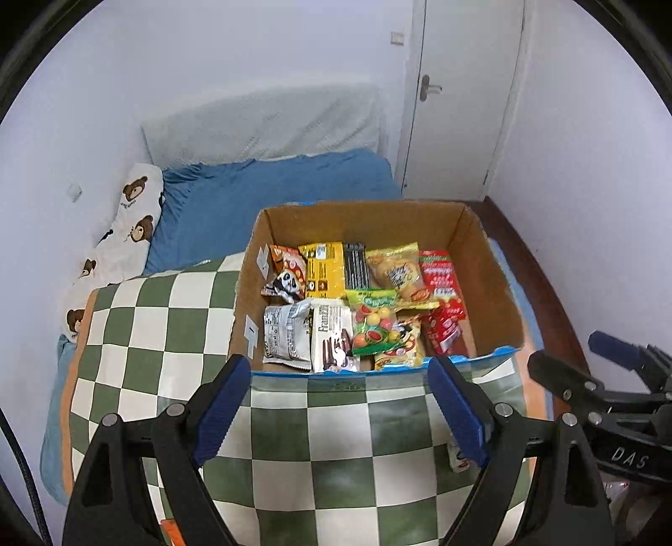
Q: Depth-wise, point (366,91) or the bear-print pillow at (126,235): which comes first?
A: The bear-print pillow at (126,235).
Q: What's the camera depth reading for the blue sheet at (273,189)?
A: 1185 mm.
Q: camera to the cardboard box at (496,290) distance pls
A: 314 mm.
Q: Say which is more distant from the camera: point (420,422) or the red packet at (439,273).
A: The red packet at (439,273).
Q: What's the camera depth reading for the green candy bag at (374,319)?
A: 312 mm.
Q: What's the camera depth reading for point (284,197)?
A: 1145 mm.
